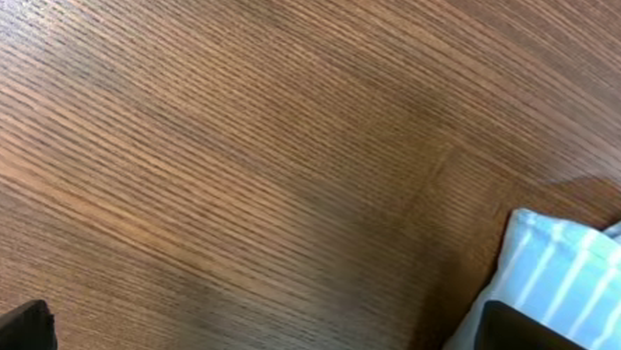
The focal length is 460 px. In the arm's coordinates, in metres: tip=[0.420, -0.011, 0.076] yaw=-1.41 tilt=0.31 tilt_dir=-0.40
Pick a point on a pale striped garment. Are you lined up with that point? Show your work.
Pale striped garment: pixel (614, 286)
Where the gripper would land: (229, 206)
Error right in the picture ≈ 0.179 m
Error up in the picture ≈ -0.044 m
Picture right, in the arm's axes = (cos(yaw), sin(yaw)) = (cos(-1.41), sin(-1.41)) = (0.160, -0.987)
Picture up, in the arm's axes = (-sin(yaw), cos(yaw)) = (0.987, 0.160)
Move = error right * picture right + error up * picture up = 0.179 * (0.160, -0.987) + (-0.044) * (0.987, 0.160) = (-0.015, -0.184) m
Target = tip + move = (0.420, -0.011) + (-0.015, -0.184) = (0.405, -0.195) m
Distance to move = sqrt((-0.015)^2 + (-0.184)^2) = 0.185 m
Lined up (within 0.02 m)? 0.185 >= 0.02, so no
